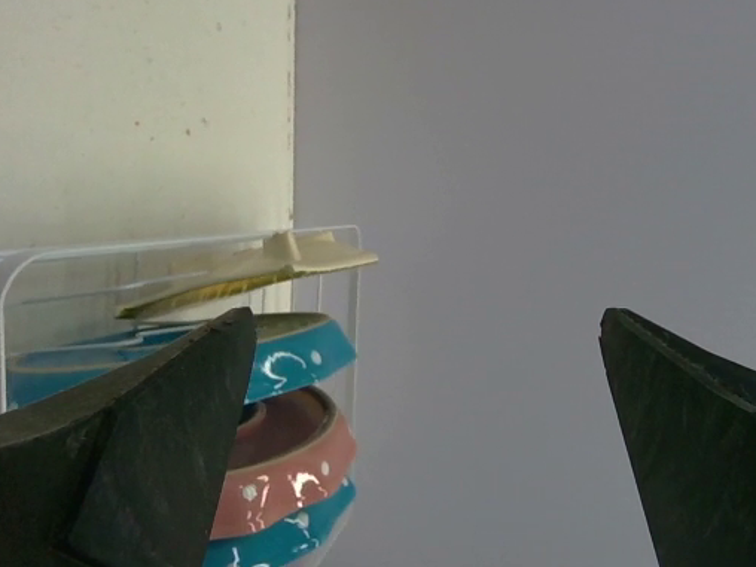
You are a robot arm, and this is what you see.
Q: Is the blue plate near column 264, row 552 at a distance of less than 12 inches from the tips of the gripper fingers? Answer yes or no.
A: Yes
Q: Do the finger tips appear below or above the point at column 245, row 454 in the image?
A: Above
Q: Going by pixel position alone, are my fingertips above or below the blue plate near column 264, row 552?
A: Above
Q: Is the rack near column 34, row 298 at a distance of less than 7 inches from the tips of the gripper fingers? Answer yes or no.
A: No
